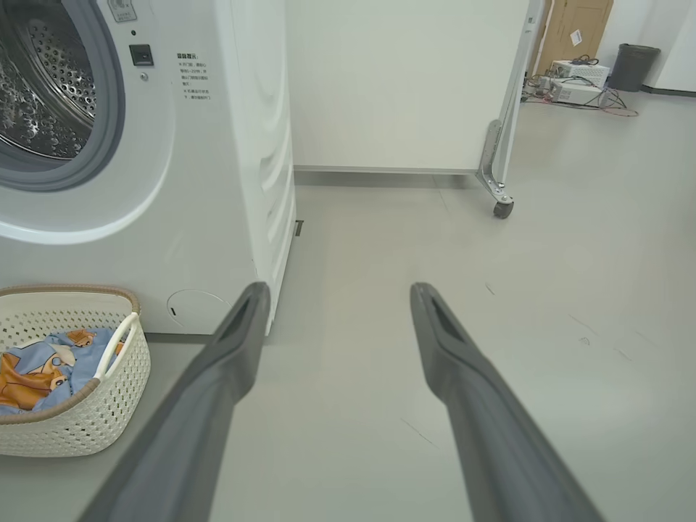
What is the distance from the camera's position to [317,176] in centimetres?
123.5

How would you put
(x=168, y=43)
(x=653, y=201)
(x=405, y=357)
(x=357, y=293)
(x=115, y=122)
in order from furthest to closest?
(x=653, y=201) → (x=357, y=293) → (x=405, y=357) → (x=115, y=122) → (x=168, y=43)

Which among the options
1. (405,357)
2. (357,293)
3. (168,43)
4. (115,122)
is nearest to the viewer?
(168,43)

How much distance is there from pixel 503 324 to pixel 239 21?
646 mm

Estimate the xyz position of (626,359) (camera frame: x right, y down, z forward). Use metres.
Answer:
(0.494, 0.176, 0.634)

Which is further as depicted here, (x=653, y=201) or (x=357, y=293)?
(x=653, y=201)

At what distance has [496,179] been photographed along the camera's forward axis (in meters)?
1.13

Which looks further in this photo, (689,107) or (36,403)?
(689,107)

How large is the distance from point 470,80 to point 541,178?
1.598ft

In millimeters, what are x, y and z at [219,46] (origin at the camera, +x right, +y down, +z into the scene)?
(-130, -216, 362)

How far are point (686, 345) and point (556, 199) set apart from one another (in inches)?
23.41

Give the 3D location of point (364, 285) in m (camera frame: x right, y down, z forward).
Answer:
(0.035, 0.052, 0.774)

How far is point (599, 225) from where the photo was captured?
40.09 inches

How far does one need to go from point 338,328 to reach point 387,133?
2.080 feet

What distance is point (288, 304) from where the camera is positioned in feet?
2.34

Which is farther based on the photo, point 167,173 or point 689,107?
point 689,107

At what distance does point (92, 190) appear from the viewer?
1.508ft

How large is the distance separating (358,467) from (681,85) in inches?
124.38

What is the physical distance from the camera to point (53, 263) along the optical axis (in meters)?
0.50

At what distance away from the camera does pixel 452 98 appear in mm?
1002

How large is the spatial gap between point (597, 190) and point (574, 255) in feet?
1.50

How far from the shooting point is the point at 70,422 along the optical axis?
0.38 meters

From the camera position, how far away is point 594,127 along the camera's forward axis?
179.7 centimetres
